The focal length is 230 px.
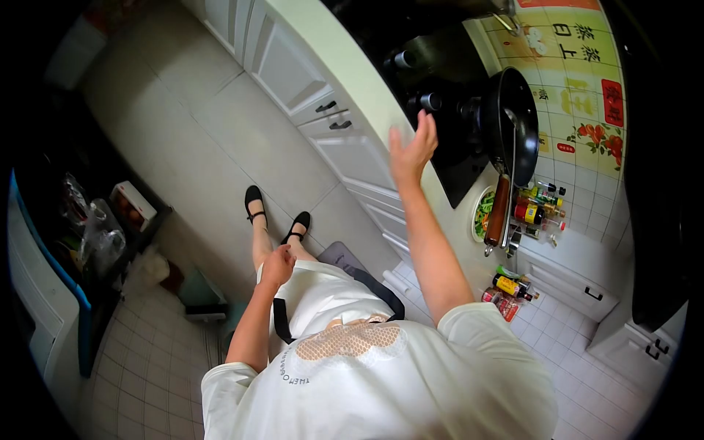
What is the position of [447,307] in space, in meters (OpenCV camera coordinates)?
(0.160, 0.133, 0.339)

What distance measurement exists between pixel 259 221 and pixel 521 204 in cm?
116.7

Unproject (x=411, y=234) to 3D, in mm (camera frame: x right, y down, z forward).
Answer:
(103, 12, 385)

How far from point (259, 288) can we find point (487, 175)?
71.8 cm

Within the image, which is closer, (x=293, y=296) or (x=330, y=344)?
(x=330, y=344)

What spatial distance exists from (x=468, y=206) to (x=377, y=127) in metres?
0.411

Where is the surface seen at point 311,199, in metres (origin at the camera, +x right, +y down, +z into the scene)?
(-0.220, -0.147, 1.172)

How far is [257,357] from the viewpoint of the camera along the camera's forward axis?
32.6 cm

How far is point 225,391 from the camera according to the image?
0.216 m

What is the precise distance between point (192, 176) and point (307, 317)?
2.873 ft

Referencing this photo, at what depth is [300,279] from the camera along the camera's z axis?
2.014 ft

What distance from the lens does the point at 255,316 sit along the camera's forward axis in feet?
1.232

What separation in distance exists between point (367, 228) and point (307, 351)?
1.135m

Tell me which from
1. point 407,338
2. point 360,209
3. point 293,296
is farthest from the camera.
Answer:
point 360,209

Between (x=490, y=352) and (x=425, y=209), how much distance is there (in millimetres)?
249

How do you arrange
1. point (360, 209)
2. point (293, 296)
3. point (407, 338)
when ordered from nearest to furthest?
1. point (407, 338)
2. point (293, 296)
3. point (360, 209)

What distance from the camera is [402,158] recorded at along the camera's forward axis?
0.364 meters

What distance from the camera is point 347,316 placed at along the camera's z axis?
36.4 centimetres

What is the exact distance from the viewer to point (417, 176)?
0.369 m

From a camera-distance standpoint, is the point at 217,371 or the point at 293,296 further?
the point at 293,296

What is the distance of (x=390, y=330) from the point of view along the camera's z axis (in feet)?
0.875

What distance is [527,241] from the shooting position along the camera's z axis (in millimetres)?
771
